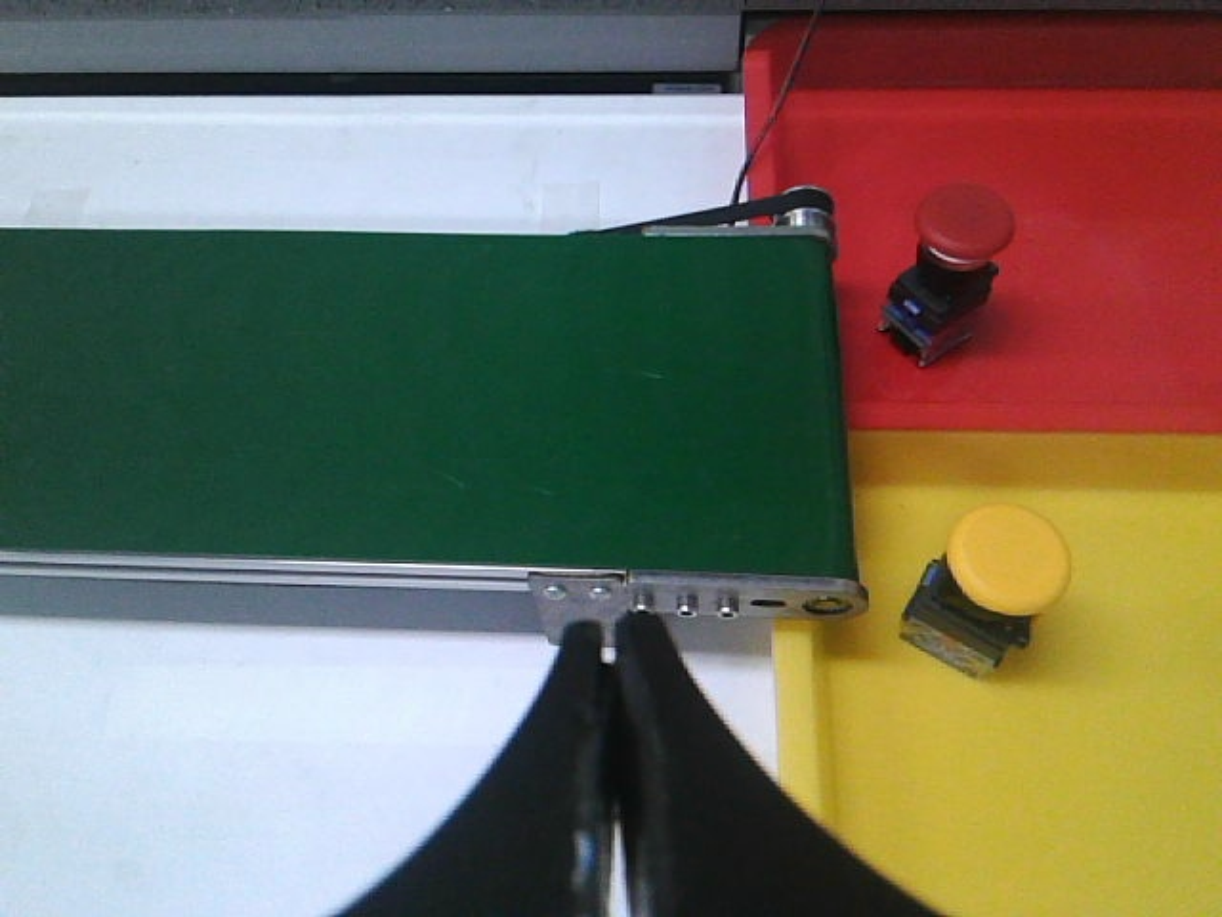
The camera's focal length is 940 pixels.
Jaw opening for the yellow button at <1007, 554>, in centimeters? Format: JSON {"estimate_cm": 3.7}
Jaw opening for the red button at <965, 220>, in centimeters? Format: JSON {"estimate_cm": 3.7}
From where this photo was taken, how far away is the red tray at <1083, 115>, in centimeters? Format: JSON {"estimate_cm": 50.4}
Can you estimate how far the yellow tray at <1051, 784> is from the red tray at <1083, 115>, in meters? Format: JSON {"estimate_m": 0.351}
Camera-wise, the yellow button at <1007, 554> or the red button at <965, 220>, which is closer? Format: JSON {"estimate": "yellow button"}
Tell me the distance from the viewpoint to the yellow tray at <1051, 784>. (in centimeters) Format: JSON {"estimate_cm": 33.8}
